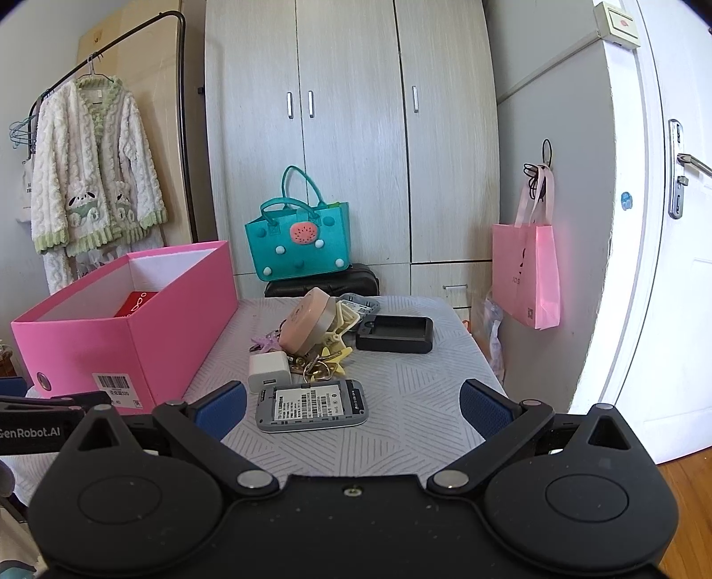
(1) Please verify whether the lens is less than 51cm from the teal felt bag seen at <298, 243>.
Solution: No
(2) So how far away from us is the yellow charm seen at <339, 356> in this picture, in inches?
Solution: 14.0in
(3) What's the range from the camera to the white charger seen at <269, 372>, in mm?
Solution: 323mm
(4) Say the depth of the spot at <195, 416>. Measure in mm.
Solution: 88mm
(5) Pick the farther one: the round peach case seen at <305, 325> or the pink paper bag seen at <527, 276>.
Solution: The pink paper bag
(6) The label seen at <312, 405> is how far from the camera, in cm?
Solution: 29.2cm
